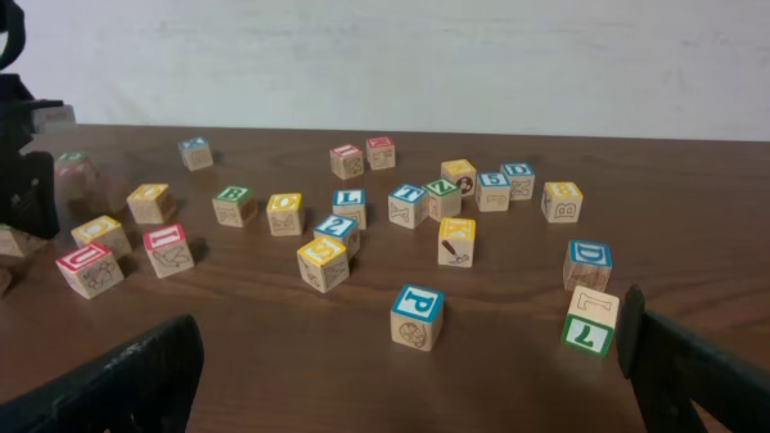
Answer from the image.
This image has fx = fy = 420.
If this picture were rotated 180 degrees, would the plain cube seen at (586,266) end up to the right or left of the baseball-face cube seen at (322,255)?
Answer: left
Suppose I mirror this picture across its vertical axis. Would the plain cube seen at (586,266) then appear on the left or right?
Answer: left
